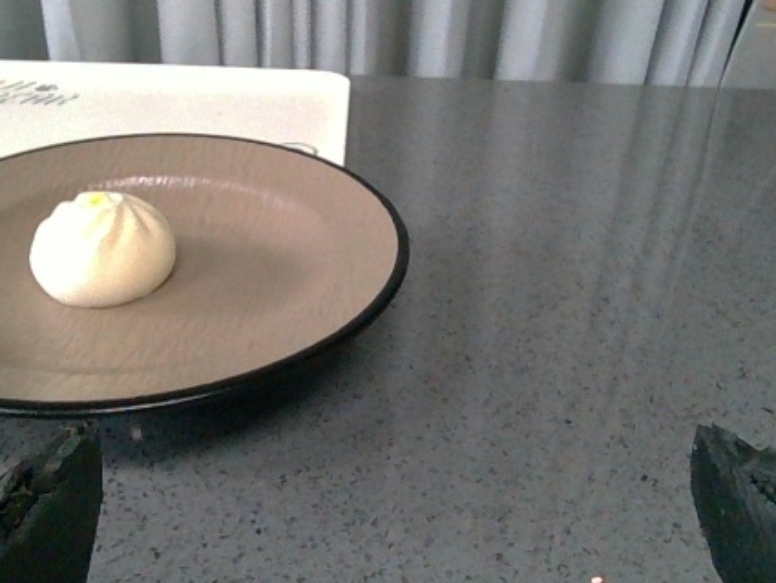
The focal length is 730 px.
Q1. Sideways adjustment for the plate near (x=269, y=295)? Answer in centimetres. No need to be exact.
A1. 3 cm to the left.

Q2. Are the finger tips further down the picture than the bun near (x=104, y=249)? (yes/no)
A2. Yes.

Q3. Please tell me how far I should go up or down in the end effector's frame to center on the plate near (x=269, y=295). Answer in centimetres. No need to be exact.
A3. 9 cm down.

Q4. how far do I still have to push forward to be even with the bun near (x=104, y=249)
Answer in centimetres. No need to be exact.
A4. About 18 cm.

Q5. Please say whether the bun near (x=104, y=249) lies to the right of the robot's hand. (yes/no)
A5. No.

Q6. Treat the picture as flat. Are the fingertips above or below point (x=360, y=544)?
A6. Above.

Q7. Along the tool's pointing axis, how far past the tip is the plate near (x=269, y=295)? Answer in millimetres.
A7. About 192 mm.

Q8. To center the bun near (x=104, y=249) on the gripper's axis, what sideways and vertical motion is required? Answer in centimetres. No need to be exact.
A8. 10 cm to the left, 6 cm down.

